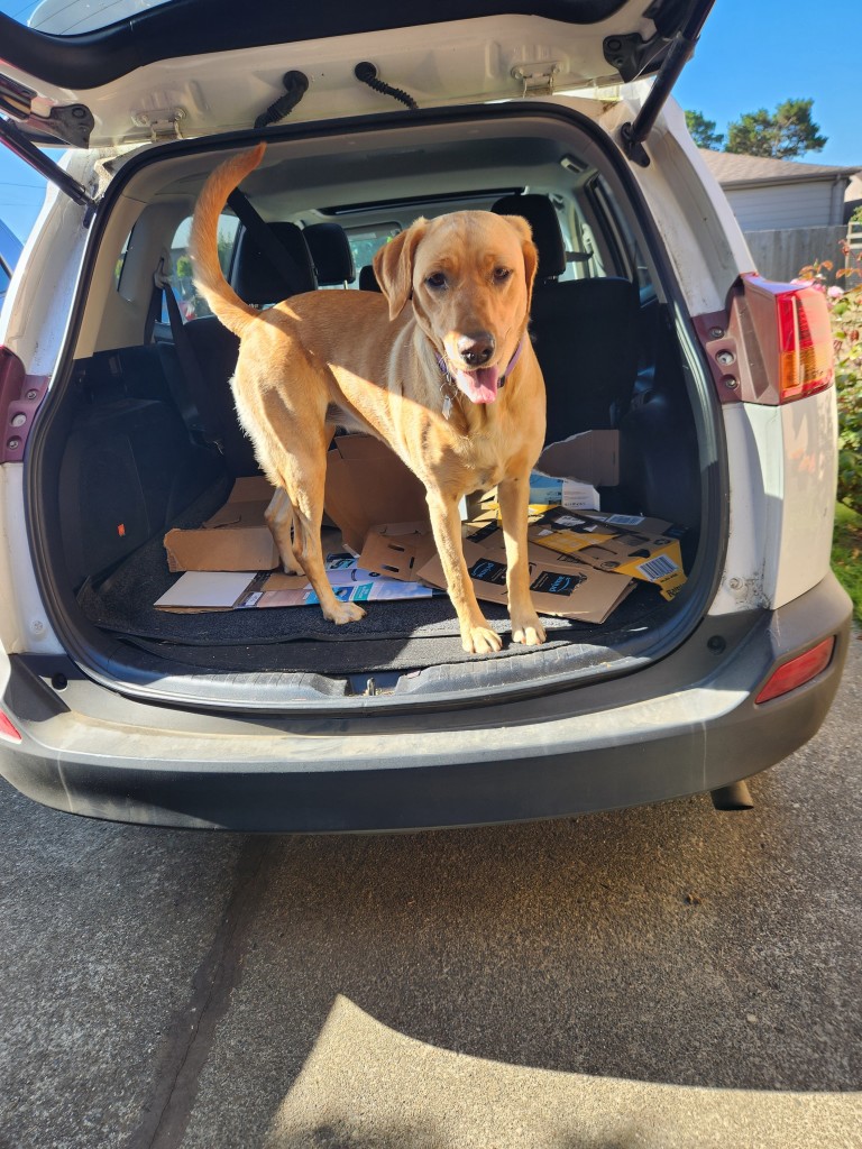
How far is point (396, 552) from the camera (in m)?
2.83
